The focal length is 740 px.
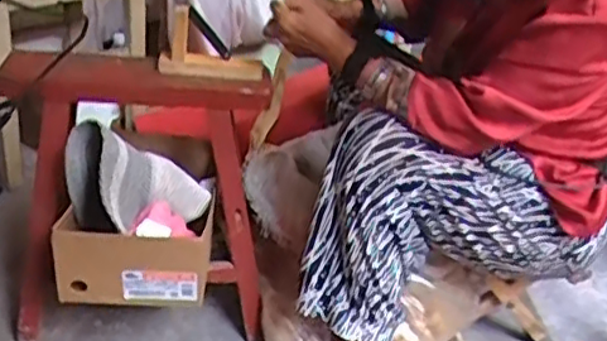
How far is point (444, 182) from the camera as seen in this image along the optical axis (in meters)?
1.018

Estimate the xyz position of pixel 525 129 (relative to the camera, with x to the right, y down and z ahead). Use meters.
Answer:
(0.292, -0.054, 0.968)

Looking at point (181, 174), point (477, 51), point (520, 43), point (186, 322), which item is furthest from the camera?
point (186, 322)

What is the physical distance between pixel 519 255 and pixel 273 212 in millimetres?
385

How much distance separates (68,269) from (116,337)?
228 mm

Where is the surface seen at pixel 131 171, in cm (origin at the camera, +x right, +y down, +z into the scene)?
(-24.9, 0.1, 107.9)

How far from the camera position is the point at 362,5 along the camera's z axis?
1.230 metres

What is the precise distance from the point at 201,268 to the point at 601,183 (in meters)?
0.601

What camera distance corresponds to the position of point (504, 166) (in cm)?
104.3

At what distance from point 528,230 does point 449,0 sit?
35.0 cm

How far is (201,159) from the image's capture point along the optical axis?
1353mm

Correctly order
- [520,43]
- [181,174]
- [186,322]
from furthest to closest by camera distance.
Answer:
[186,322] → [181,174] → [520,43]

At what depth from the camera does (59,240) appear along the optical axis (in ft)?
3.436

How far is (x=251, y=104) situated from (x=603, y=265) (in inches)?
32.87

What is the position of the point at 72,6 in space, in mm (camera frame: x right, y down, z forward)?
(-552, -391, 1788)

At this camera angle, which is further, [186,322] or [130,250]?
[186,322]

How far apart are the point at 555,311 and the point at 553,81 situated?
2.115ft

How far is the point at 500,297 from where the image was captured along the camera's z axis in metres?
1.291

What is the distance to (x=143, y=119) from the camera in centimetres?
172.0

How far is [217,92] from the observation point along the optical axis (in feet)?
3.747

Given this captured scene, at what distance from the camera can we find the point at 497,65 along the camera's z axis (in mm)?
994

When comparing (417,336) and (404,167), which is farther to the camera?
(417,336)

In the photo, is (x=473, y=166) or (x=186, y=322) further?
(x=186, y=322)
